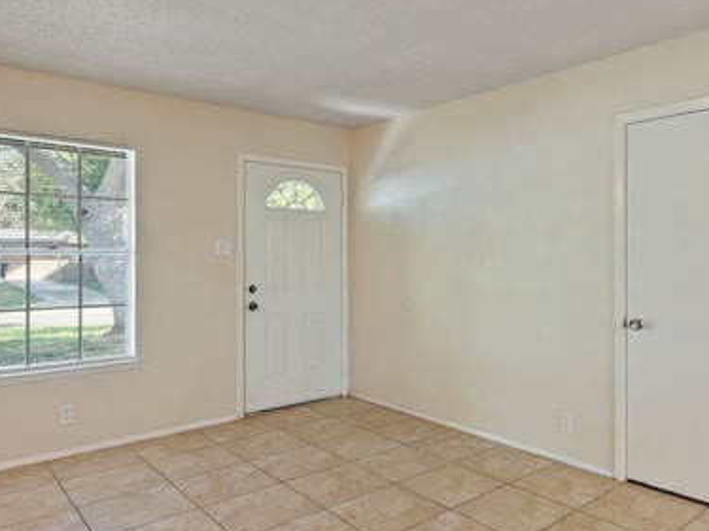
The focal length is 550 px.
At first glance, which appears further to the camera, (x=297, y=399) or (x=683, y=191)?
(x=297, y=399)

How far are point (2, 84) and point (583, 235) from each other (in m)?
3.72

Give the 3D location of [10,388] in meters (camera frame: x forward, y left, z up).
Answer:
(3.90, 2.11, -0.77)

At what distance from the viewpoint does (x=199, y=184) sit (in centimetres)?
455

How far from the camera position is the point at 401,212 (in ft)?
15.6

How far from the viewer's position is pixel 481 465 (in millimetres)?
3431

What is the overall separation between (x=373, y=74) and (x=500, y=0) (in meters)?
1.28

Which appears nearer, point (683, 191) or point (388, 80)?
point (683, 191)

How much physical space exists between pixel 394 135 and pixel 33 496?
137 inches

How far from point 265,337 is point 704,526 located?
11.5 feet

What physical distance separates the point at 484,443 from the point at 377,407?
1.27 metres

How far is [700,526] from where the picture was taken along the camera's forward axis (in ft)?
8.09

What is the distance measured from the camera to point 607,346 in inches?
123

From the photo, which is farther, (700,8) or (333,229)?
(333,229)

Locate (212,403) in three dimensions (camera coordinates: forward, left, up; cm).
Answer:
(463, 107, -109)

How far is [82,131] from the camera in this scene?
410 cm

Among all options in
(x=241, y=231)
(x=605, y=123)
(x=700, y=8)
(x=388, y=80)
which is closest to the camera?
(x=700, y=8)

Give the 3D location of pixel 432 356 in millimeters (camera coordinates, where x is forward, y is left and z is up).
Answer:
(4445, -649, -734)

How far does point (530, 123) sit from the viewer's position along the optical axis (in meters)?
3.58

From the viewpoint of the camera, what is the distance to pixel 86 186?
4178mm

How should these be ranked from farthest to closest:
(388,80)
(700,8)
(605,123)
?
(388,80) → (605,123) → (700,8)

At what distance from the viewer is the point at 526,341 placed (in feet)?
11.9

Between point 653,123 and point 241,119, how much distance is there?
320 centimetres
